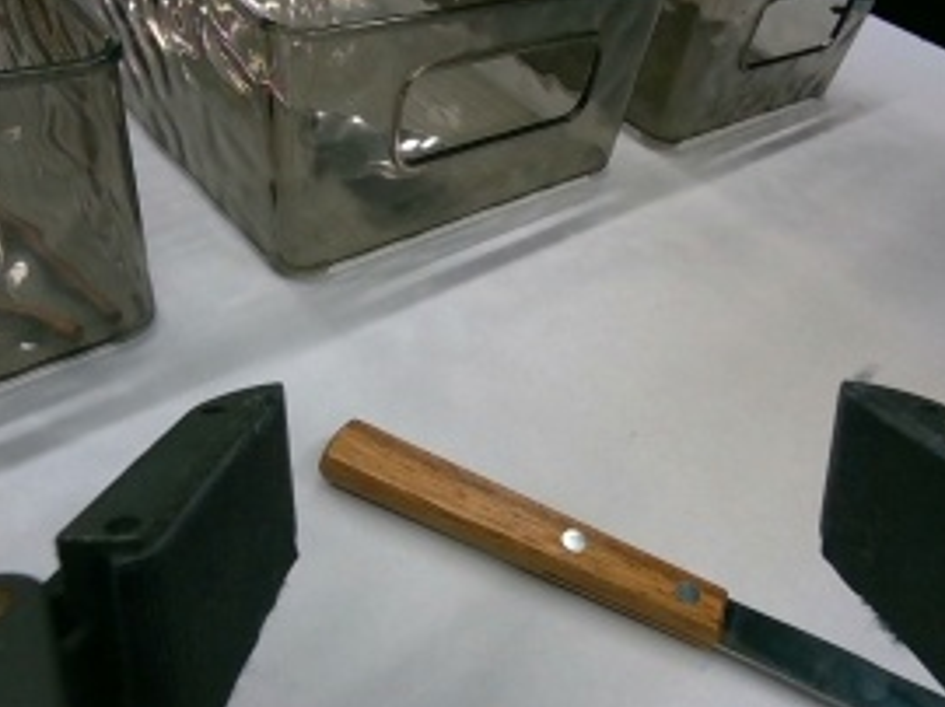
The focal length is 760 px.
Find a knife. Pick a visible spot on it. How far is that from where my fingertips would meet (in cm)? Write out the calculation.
Where the fingertips would meet: at (564, 425), depth ~ 11.4 cm
Knife: at (383, 470), depth ~ 17.6 cm
Ahead = object depth - fingertip depth = 17.6 - 11.4 = 6.2 cm
Right of the fingertips ~ -3.7 cm
Down from the fingertips ~ 1.5 cm
Straight-line distance = sqrt(ahead**2 + right**2 + down**2) = sqrt(6.2**2 + (-3.7)**2 + 1.5**2) = 7.4 cm
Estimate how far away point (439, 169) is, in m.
0.237
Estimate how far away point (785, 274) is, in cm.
28.2
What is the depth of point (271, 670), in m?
0.150
